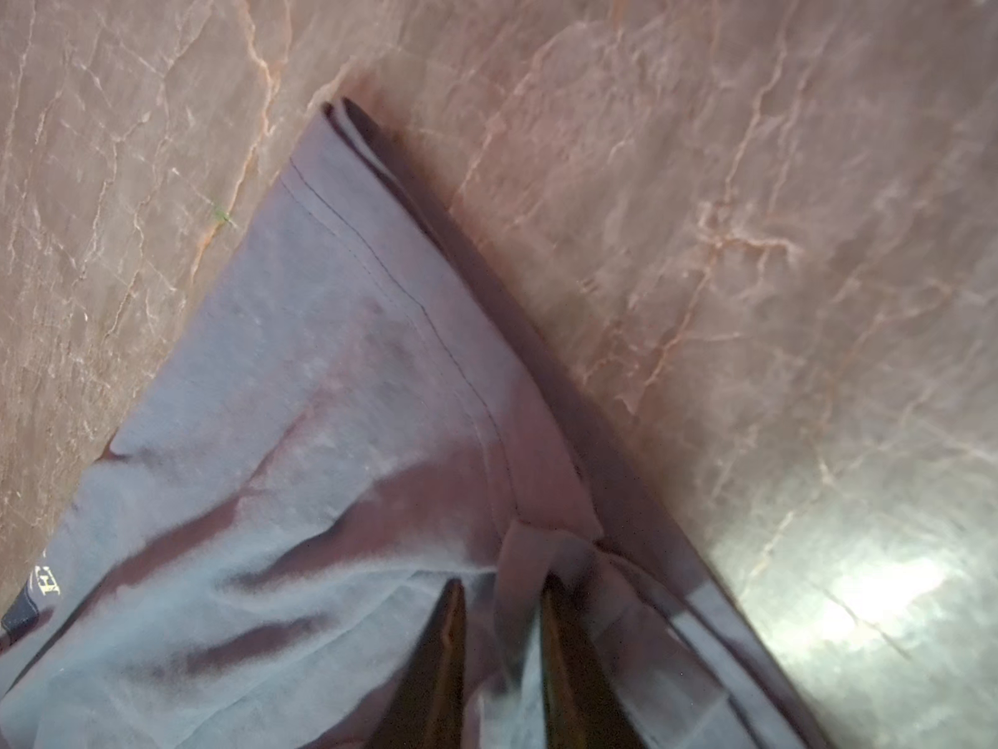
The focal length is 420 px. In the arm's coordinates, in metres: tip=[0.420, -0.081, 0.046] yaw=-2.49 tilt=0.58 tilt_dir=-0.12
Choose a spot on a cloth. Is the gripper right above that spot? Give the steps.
Cloth: pixel (360, 445)
Where the gripper would land: (510, 577)
Offset right in the image ≈ -0.052 m
Offset up in the image ≈ 0.024 m
Image right, in the arm's axes = (cos(yaw), sin(yaw)) = (cos(-2.49), sin(-2.49)) = (-0.795, -0.606)
Image up, in the arm's axes = (-sin(yaw), cos(yaw)) = (0.606, -0.795)
Move = offset right × image right + offset up × image up = -0.052 × (-0.795, -0.606) + 0.024 × (0.606, -0.795) = (0.056, 0.012) m
Target = tip + move = (0.420, -0.081) + (0.056, 0.012) = (0.476, -0.069) m
Length of the move = √(0.056² + 0.012²) = 0.057 m
Lined up (within 0.02 m)? 0.057 ≥ 0.02, so no
